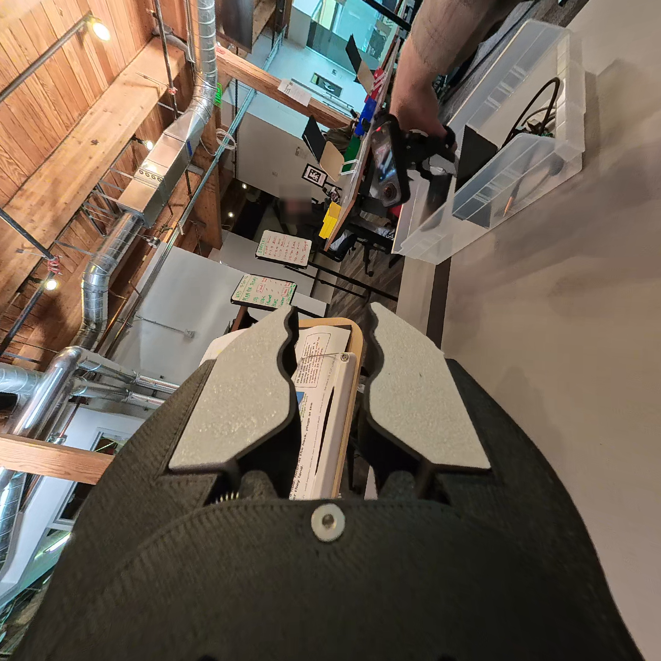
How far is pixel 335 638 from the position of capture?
0.123ft

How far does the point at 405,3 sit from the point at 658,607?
18.226 feet

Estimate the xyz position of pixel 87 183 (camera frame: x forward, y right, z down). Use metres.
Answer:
(2.710, -2.377, -1.438)

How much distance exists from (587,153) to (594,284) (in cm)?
18.2

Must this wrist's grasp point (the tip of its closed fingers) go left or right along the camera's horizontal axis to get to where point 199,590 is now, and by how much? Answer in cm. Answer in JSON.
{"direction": "left", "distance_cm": 2.0}

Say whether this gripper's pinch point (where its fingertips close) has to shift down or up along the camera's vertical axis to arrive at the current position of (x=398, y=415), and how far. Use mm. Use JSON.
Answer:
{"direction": "down", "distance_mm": 33}

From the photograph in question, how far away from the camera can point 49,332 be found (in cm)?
324.3

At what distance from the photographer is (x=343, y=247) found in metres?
3.17

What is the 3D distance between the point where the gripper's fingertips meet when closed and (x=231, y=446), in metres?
0.09

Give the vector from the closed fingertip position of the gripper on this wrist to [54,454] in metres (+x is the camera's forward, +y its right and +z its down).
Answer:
(1.871, -2.006, 0.914)

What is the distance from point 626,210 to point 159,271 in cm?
525.8

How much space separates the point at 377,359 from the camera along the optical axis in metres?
0.09

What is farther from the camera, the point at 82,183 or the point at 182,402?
the point at 82,183

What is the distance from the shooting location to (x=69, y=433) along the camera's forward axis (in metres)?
3.09

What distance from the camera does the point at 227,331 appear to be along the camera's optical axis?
6.363 ft

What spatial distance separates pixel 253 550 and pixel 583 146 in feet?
1.53

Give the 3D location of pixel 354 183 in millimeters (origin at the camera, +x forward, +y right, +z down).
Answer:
(2346, 202, -1245)

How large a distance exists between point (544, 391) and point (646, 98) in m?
0.32

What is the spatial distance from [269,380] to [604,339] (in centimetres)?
31.7

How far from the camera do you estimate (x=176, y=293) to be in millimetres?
4469

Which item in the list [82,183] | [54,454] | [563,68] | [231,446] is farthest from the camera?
[82,183]

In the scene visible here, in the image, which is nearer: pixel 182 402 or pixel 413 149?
pixel 182 402

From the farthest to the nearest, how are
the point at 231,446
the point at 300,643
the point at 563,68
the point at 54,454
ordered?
the point at 54,454
the point at 563,68
the point at 231,446
the point at 300,643

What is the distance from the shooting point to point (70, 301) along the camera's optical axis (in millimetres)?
3400

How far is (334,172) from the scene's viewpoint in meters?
2.52

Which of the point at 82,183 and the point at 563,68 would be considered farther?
the point at 82,183

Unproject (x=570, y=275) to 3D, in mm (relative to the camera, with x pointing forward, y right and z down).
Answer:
(303, 262, -60)
